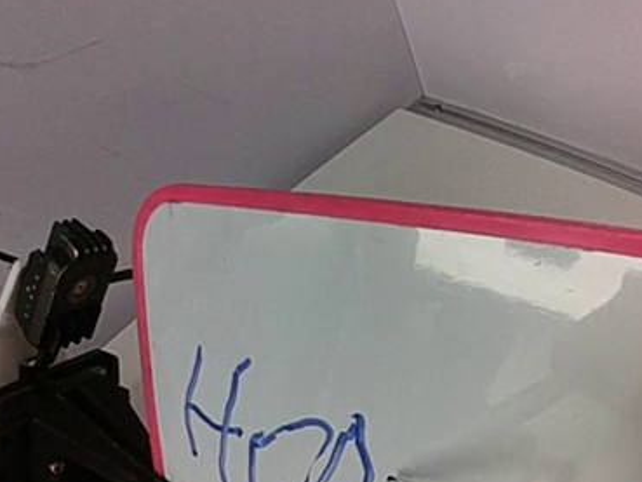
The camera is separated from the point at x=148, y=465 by 0.24 m.
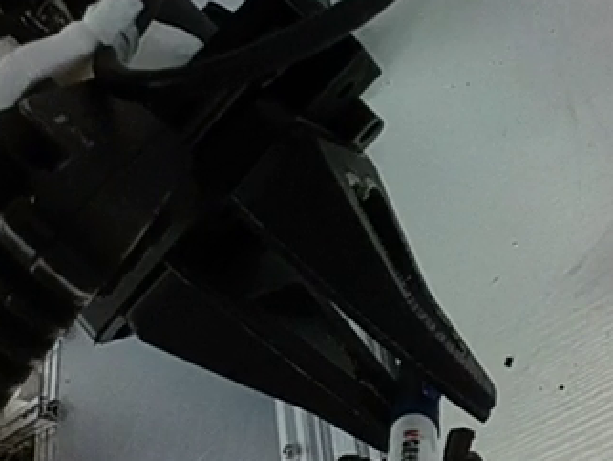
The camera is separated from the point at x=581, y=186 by 0.35 m.
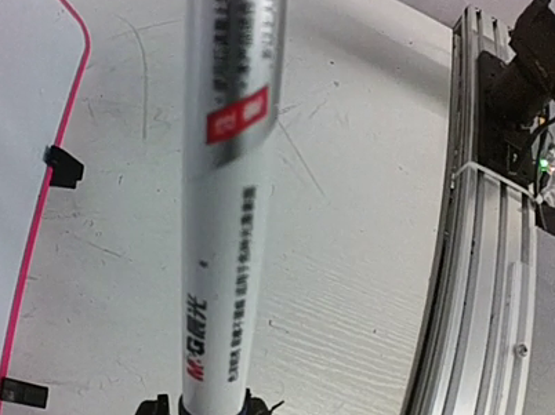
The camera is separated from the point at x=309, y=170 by 0.39 m.
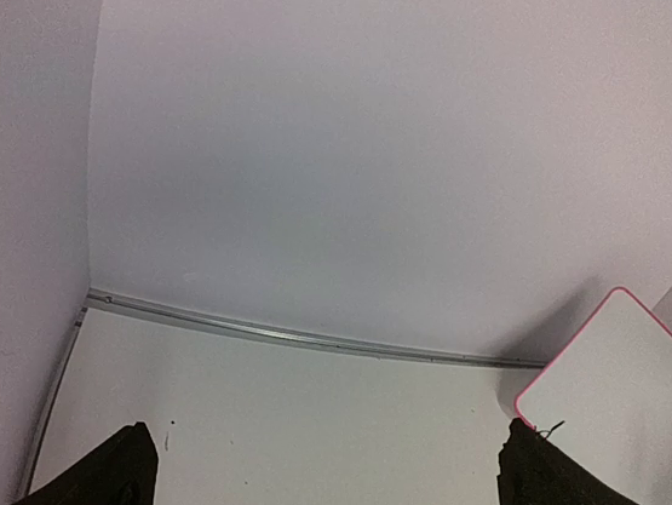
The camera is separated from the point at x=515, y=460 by 0.09 m.
